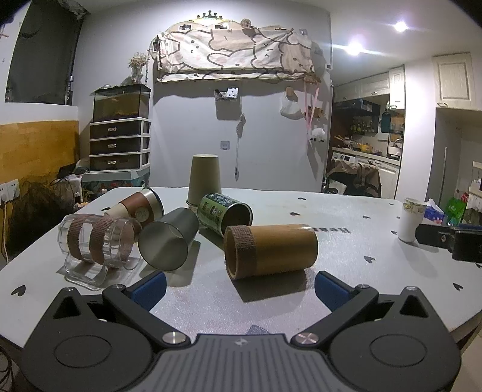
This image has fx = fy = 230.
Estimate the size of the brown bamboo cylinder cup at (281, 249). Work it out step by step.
Physical size: about 13.2 cm
Opposite edges: (224, 253), (318, 248)
Size in the image = sqrt((318 - 224)^2 + (253 - 248)^2) = 94 px
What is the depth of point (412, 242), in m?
0.428
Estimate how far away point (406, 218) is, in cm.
41.5
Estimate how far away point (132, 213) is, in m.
0.373
